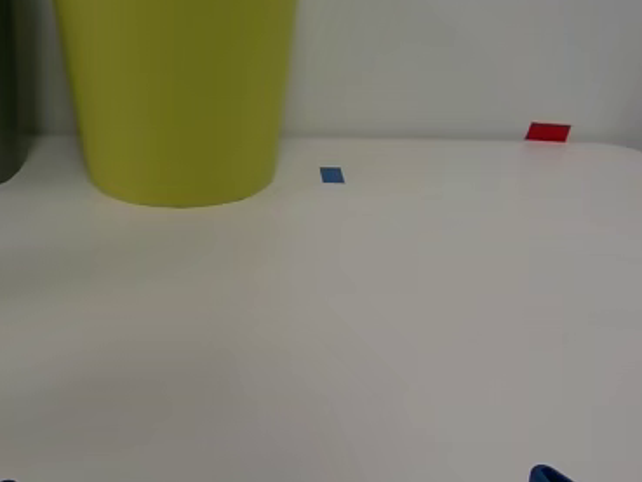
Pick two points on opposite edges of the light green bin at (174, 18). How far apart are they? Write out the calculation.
Physical size ≈ 16.8 cm
Edges: (60, 24), (291, 40)
Apparent size = √((291 − 60)² + (40 − 24)²) = 232 px
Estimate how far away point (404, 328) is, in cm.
39.4
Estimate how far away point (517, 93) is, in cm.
68.4
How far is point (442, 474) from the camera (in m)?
0.297
